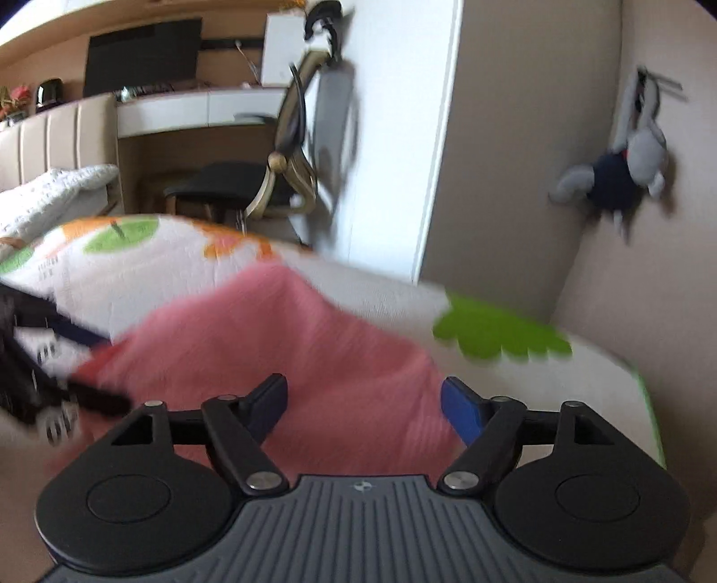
1. Who's closer to the camera, pixel column 437, row 265 or pixel column 185, row 103?
pixel column 437, row 265
2. Given pixel column 390, row 210 and pixel column 160, row 75, return the one closer to the camera.
pixel column 390, row 210
3. How far is pixel column 633, row 246 from me, looking through this camera? No need to be exact.
655 mm
